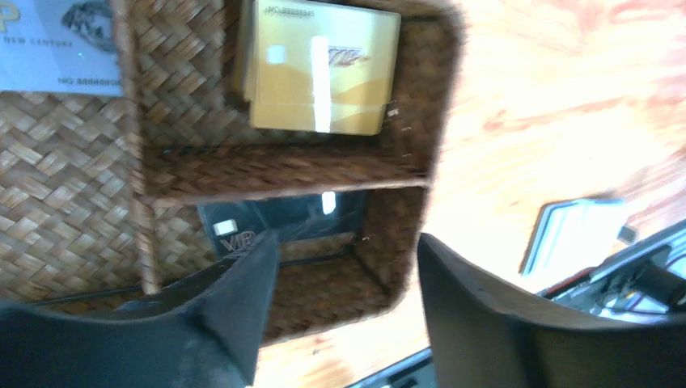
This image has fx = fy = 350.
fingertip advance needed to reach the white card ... 7.0 cm
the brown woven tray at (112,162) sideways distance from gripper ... 13.1 cm to the left
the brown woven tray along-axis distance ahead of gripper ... 5.7 cm
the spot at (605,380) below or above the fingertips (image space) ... below
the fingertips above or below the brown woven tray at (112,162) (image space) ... below
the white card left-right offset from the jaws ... 13.2 cm to the left
